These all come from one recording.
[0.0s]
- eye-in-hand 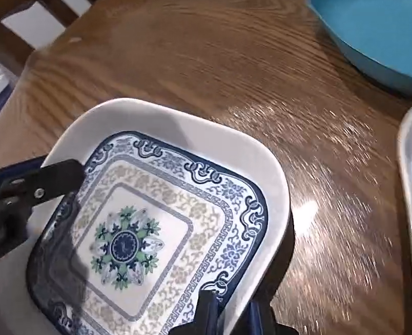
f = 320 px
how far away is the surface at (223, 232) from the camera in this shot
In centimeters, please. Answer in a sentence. The image puts the surface at (223, 232) at a depth of 15.3 centimetres.
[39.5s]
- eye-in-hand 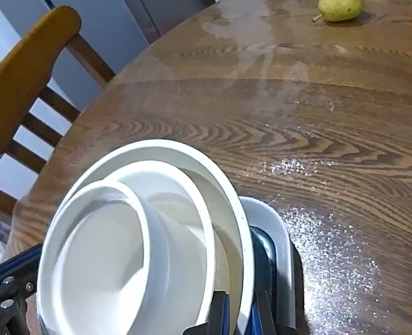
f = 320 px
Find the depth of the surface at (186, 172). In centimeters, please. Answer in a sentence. The distance between the lens and the surface at (186, 172) is 15.3 centimetres.
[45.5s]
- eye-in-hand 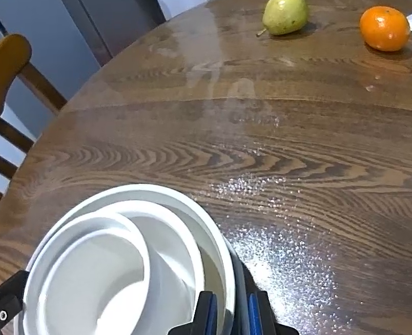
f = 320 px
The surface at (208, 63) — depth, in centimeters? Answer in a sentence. Looking through the camera, the surface at (208, 63) is about 39.2 centimetres away.
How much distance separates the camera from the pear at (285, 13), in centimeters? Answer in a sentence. The depth of the pear at (285, 13) is 35.6 centimetres.
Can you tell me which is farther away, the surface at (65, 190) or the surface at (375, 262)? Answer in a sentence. Given the surface at (65, 190) and the surface at (375, 262), the farther one from the lens is the surface at (65, 190).
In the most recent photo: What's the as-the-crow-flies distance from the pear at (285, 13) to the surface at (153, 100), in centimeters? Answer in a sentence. The distance of the pear at (285, 13) from the surface at (153, 100) is about 19.6 centimetres.
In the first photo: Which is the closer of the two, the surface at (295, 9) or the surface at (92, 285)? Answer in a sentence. Between the surface at (295, 9) and the surface at (92, 285), the one closer to the camera is the surface at (92, 285).
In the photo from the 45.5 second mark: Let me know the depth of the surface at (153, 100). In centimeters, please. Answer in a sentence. The surface at (153, 100) sits 37.4 centimetres from the camera.
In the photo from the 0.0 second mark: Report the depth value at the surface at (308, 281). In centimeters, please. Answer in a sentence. In camera coordinates, the surface at (308, 281) has a depth of 13.2 centimetres.
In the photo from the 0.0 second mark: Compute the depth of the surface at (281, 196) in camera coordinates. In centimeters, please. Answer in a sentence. The camera sees the surface at (281, 196) at a depth of 14.1 centimetres.
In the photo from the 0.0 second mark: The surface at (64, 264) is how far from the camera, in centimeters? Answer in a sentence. The z-distance from the camera to the surface at (64, 264) is 16.6 centimetres.
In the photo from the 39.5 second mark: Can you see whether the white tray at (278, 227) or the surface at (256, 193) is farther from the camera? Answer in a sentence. From the camera's viewpoint, the farther of the white tray at (278, 227) and the surface at (256, 193) is the surface at (256, 193).
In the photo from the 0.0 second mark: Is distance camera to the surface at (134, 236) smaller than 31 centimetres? Yes
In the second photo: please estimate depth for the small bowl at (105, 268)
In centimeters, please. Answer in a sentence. The distance between the lens and the small bowl at (105, 268) is 16.6 centimetres.
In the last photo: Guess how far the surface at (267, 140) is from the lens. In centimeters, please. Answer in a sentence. The surface at (267, 140) is at a depth of 27.4 centimetres.
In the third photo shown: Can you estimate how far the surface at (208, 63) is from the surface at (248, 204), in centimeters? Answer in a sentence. As the crow flies, the surface at (248, 204) to the surface at (208, 63) is 22.7 centimetres.
